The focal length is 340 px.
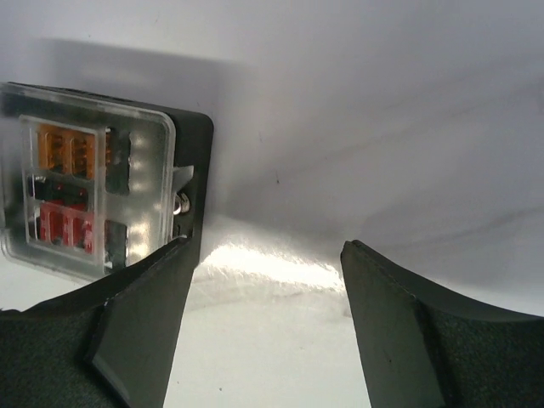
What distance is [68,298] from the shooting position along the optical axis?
8.0 centimetres

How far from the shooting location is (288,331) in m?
0.190

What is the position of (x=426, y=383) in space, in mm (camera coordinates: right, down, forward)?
(33, 40, 73)

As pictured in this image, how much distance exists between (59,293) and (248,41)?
0.643ft

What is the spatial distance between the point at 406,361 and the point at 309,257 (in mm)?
97

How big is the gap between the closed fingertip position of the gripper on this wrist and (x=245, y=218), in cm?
3.2

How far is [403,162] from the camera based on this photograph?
0.514 ft

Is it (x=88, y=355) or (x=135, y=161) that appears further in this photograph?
(x=135, y=161)

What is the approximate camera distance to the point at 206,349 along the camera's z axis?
0.199 m

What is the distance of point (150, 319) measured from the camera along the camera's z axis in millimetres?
97

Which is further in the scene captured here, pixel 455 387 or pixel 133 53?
pixel 133 53

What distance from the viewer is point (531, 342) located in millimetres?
48

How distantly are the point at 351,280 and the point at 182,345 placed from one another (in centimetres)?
12.3

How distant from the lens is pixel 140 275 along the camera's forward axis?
0.097m

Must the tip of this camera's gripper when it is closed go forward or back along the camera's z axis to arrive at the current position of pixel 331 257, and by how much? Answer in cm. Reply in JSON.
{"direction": "forward", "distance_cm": 2.7}

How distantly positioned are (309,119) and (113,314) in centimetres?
11.9

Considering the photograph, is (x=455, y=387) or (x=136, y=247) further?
(x=136, y=247)

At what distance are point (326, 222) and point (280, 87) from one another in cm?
6.9

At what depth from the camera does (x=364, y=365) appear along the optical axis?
0.390ft

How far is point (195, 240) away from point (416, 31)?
0.139 meters

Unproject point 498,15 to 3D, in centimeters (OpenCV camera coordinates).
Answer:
(9.1, -7.6, 13.5)

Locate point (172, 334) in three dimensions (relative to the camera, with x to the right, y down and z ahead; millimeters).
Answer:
(-36, 46, 119)

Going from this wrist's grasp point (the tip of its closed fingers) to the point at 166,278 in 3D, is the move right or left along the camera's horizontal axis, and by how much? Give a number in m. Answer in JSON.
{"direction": "left", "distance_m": 0.030}

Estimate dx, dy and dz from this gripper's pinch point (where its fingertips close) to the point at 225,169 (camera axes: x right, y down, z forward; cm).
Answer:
(-1.9, -3.6, 2.3)

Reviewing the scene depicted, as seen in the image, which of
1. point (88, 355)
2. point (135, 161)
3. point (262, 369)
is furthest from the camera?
point (262, 369)

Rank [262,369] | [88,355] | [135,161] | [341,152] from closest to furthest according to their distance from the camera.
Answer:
[88,355], [135,161], [341,152], [262,369]

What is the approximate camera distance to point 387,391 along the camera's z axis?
9.5cm
